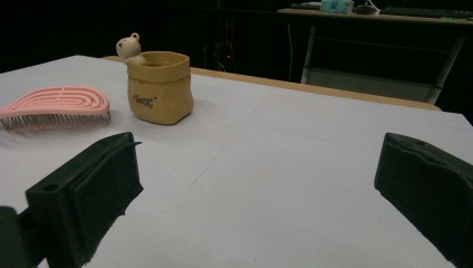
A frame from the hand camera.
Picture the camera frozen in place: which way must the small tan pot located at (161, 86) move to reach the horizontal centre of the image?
right
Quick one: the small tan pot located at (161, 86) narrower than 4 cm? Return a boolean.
false
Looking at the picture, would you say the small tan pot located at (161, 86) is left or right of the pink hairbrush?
right
